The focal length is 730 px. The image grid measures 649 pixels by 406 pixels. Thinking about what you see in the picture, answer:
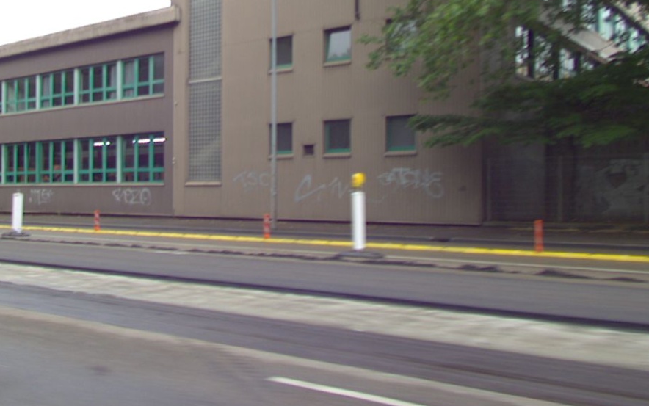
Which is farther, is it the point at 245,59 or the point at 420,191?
the point at 245,59

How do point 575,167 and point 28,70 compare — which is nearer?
point 575,167

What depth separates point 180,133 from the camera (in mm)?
34838

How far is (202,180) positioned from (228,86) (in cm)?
456

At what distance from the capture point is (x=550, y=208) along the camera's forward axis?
28127 millimetres

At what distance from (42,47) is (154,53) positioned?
8.99m

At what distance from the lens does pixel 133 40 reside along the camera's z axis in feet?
120

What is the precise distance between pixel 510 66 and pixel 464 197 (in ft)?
16.3

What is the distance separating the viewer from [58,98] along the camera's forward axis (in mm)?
46395

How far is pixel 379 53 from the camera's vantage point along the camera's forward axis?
88.1ft

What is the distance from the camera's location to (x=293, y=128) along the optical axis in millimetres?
31675

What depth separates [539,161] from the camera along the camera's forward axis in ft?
92.5

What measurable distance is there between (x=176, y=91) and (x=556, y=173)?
56.9ft

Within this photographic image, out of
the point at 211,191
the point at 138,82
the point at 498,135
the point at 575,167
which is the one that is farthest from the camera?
the point at 138,82

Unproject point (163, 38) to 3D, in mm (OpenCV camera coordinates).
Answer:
(-7956, -7986, 35519)

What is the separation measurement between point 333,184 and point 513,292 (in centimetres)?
2057

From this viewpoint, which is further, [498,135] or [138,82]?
[138,82]

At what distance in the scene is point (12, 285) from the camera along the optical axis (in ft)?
37.5

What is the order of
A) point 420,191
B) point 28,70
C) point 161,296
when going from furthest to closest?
point 28,70
point 420,191
point 161,296

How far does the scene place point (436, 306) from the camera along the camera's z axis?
370 inches

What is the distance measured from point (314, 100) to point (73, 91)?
16178 mm

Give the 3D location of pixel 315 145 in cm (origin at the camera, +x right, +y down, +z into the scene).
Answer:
(-43, -233, 3081)

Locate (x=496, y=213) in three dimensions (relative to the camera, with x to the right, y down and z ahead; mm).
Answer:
(6193, 349, 28411)
